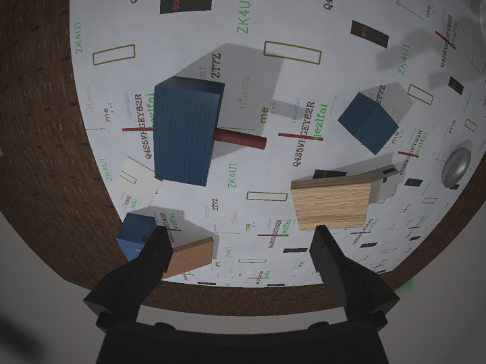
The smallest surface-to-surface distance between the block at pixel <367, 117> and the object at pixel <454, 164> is 18.2 centimeters.
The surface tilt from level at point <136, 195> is 0°.
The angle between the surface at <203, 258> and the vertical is 61°.
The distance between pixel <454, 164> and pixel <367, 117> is 27.4 centimeters.
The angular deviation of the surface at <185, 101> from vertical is 90°.
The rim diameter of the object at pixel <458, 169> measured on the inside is 7.9 centimeters.
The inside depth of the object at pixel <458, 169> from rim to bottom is 1.6 centimeters.
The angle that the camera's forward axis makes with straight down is 39°.
